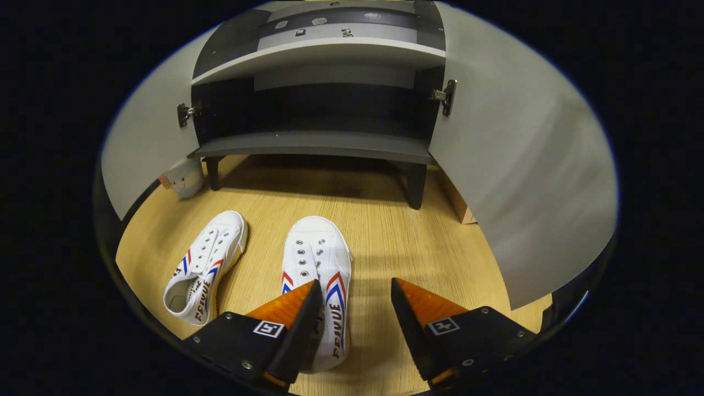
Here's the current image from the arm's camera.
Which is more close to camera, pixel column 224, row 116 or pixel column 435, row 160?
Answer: pixel column 435, row 160
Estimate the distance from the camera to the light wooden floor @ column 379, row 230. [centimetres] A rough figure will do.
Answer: 27 centimeters
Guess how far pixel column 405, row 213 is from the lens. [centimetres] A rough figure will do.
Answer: 30 centimeters
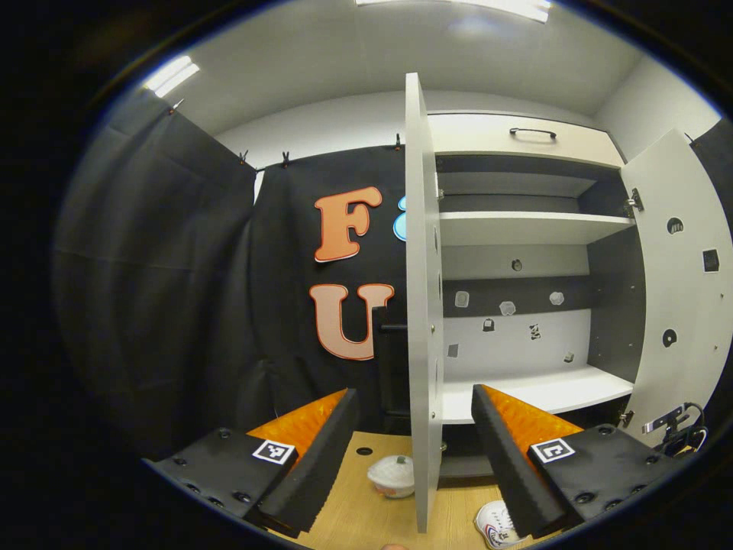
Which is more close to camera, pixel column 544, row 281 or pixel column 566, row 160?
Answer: pixel column 566, row 160
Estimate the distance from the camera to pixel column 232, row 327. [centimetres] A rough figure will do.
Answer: 83 centimeters
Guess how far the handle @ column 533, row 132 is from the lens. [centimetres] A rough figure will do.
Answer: 38 centimeters
